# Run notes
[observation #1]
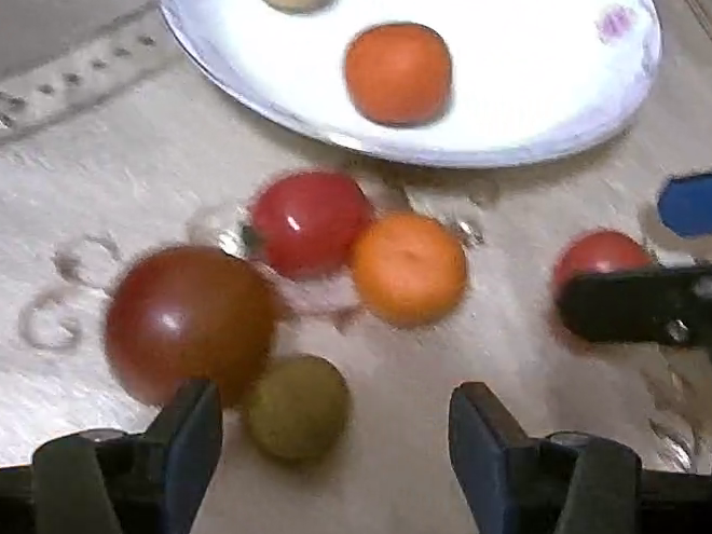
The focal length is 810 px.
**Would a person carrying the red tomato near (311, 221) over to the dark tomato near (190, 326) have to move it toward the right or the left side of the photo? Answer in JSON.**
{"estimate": "left"}

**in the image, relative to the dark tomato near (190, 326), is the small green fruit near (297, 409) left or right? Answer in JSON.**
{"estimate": "right"}

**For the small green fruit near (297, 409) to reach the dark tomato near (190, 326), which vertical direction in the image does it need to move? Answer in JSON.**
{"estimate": "up"}

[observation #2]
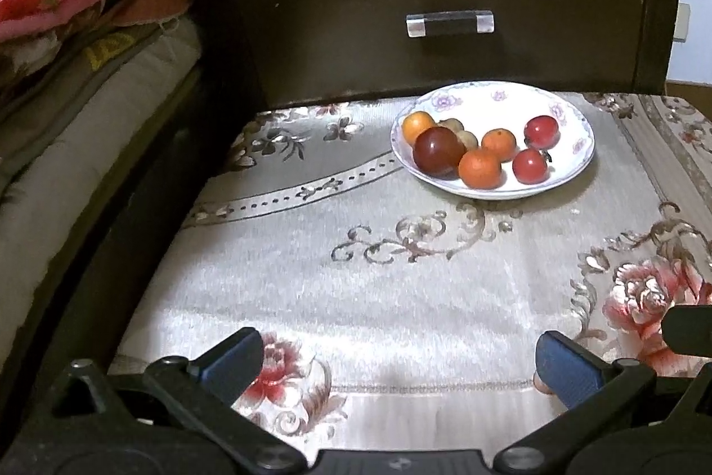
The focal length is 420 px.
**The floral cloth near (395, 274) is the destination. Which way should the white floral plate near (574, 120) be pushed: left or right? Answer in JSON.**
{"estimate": "left"}

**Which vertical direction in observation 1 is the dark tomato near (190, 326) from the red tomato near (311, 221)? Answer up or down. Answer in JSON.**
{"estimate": "down"}

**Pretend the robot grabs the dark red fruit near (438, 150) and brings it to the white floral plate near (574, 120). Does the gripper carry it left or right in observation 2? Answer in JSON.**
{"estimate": "right"}

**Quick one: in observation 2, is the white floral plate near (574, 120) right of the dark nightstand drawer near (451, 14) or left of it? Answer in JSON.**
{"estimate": "right"}

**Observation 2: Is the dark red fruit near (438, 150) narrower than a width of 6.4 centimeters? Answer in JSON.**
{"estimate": true}

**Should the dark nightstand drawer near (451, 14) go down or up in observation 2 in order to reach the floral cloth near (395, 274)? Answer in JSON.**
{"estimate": "down"}

